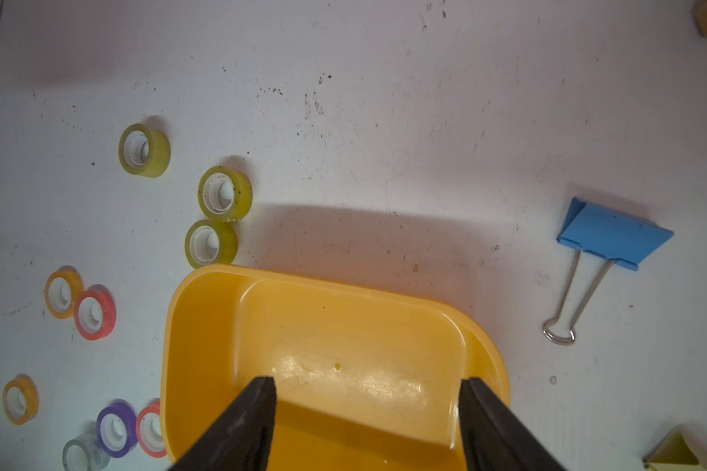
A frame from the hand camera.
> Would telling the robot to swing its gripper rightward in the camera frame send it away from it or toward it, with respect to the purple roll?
Away from it
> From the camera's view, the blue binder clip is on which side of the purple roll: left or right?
Right
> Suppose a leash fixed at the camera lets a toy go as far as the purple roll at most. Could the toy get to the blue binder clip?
Yes
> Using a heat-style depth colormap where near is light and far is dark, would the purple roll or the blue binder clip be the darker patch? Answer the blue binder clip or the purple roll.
The purple roll
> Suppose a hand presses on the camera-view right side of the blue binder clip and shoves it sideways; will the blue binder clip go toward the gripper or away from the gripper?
Toward the gripper
